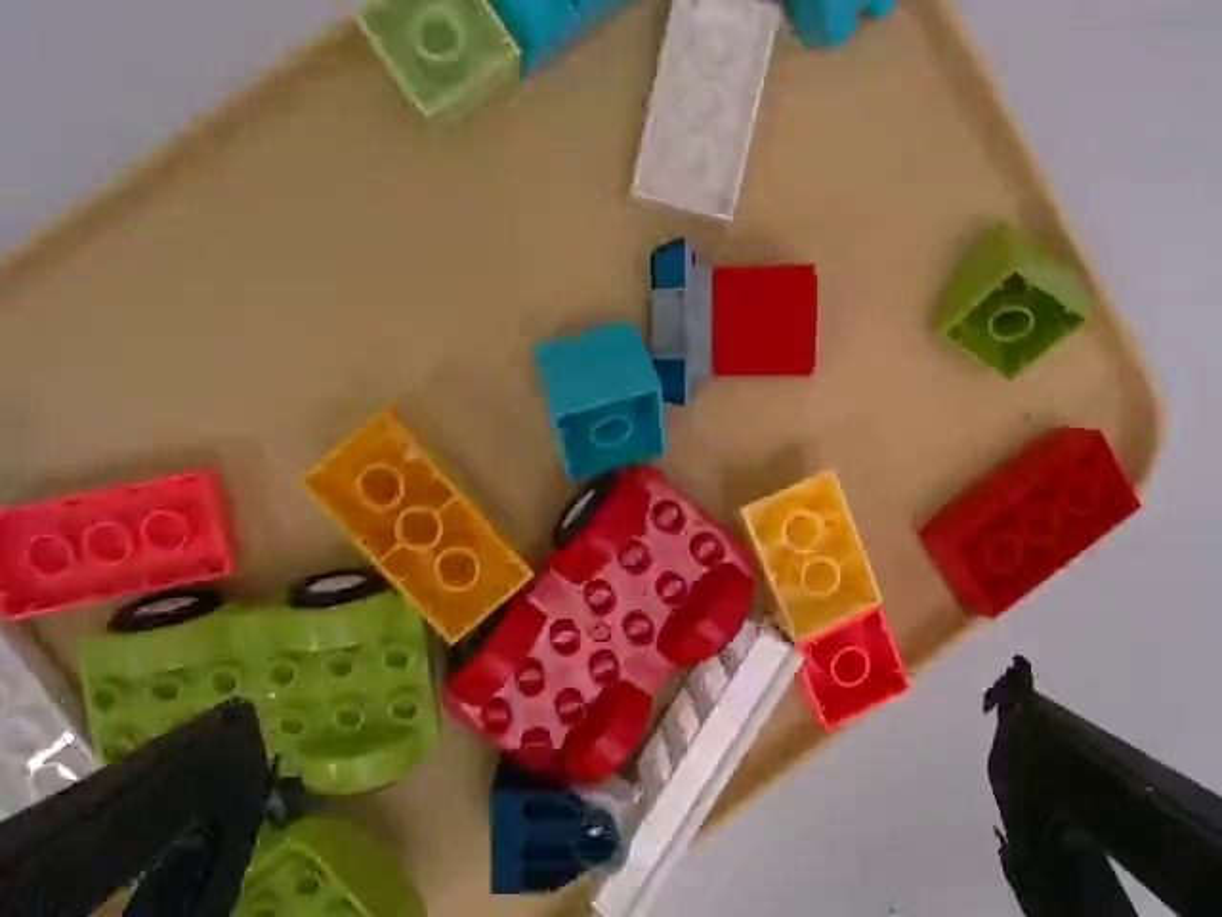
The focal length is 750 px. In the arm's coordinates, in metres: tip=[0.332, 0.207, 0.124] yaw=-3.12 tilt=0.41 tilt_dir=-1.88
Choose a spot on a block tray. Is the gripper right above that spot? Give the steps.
Block tray: pixel (209, 308)
Spot straight below the gripper: (570, 555)
Error right in the picture ≈ -0.106 m
Error up in the picture ≈ 0.074 m
Picture right, in the arm's axes = (cos(yaw), sin(yaw)) = (cos(-3.12), sin(-3.12)) = (-1.000, -0.022)
Picture up, in the arm's axes = (-sin(yaw), cos(yaw)) = (0.022, -1.000)
Move = error right × picture right + error up × picture up = -0.106 × (-1.000, -0.022) + 0.074 × (0.022, -1.000) = (0.108, -0.072) m
New position = tip + move = (0.332, 0.207) + (0.108, -0.072) = (0.440, 0.135) m
Distance to move = √(0.108² + (-0.072)²) = 0.130 m
Lined up (within 0.02 m)? 0.130 ≥ 0.02, so no
